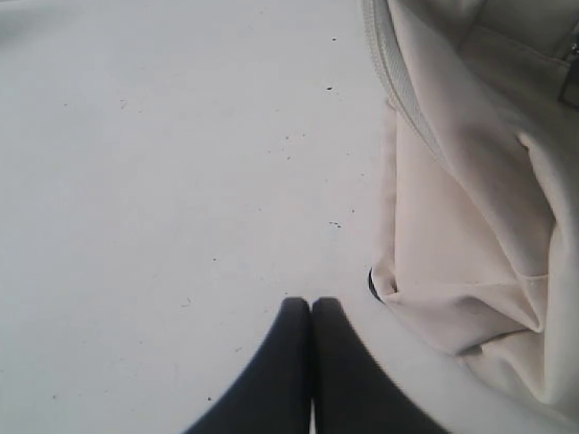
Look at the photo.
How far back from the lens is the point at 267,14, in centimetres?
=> The camera is 55.0 cm from the point at 267,14.
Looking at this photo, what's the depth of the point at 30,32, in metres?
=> Maybe 0.603 m.
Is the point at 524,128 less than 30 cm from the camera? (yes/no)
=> yes
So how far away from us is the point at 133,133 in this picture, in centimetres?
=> The point at 133,133 sits about 41.0 cm away.
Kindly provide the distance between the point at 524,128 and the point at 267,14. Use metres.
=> Around 0.439 m.
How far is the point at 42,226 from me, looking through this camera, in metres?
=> It's roughly 0.343 m from the lens.
